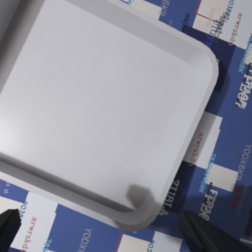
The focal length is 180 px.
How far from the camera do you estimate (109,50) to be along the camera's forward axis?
0.760ft

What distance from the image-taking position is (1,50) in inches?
8.07

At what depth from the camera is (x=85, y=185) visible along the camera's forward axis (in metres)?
0.213

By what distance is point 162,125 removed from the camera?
238mm

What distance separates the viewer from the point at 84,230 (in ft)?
0.694

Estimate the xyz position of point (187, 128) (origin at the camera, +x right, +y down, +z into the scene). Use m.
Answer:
(0.068, 0.004, 0.215)

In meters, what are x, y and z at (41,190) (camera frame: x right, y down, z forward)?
(-0.089, 0.067, 0.173)

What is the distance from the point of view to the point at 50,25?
0.719ft

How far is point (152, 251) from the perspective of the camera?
0.227 metres

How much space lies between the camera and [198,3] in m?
0.263
